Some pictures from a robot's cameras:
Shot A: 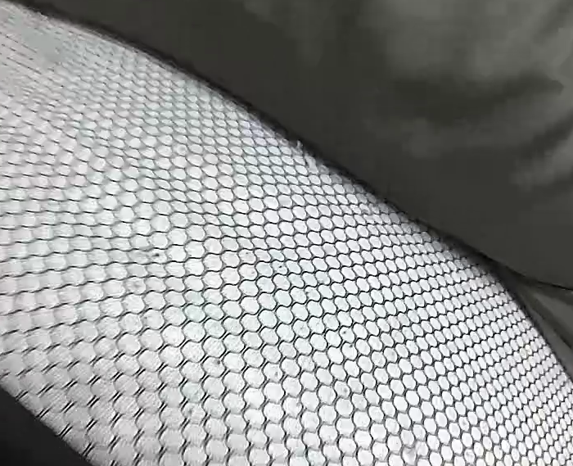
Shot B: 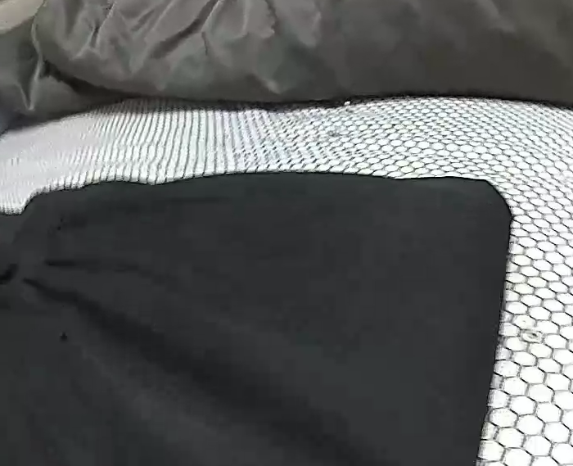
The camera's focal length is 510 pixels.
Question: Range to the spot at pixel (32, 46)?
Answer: About 29.7 in.

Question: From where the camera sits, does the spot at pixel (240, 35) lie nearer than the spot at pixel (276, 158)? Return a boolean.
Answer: False

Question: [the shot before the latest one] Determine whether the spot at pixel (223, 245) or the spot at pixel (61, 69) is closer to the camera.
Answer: The spot at pixel (223, 245).

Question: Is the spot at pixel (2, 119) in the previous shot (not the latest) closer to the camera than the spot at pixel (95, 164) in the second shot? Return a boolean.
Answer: True

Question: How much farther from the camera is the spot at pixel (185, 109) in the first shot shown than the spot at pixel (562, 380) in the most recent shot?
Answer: 4.9 in.

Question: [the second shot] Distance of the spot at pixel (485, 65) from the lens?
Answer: About 17.0 in.

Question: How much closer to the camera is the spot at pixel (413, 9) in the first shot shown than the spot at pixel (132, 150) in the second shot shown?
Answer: 9.9 in.

